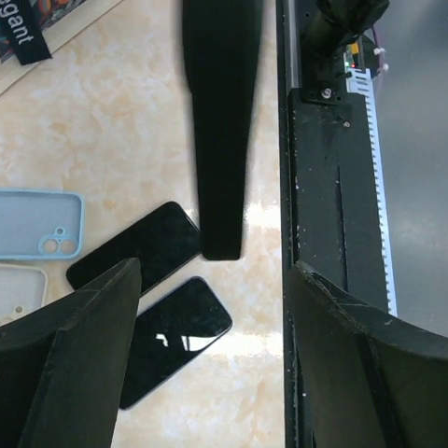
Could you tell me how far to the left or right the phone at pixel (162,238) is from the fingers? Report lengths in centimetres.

5.6 centimetres left.

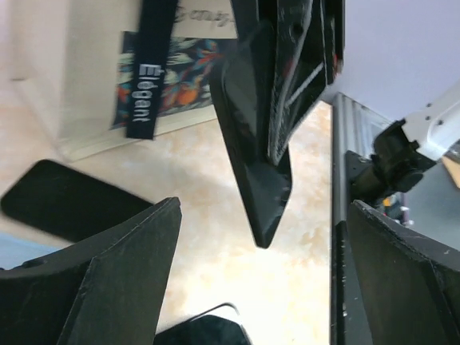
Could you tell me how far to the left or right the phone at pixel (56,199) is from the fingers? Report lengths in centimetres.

21.7 centimetres left.

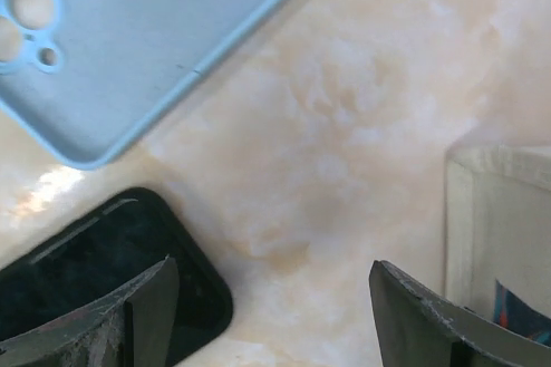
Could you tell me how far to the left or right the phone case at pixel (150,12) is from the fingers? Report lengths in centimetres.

4.8 centimetres left.

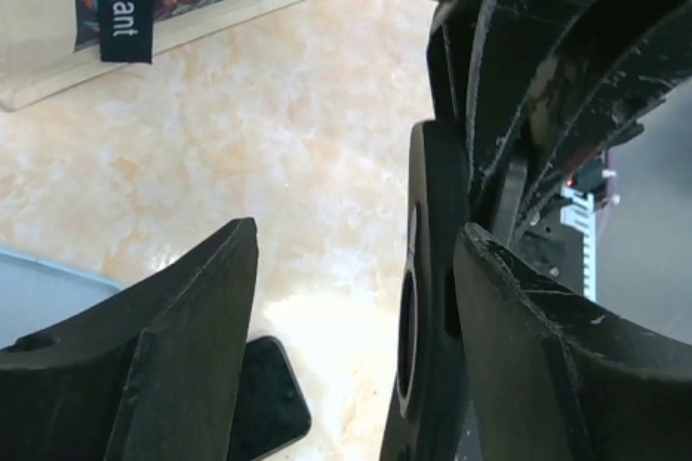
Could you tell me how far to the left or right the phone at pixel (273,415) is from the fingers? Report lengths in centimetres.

5.0 centimetres left.

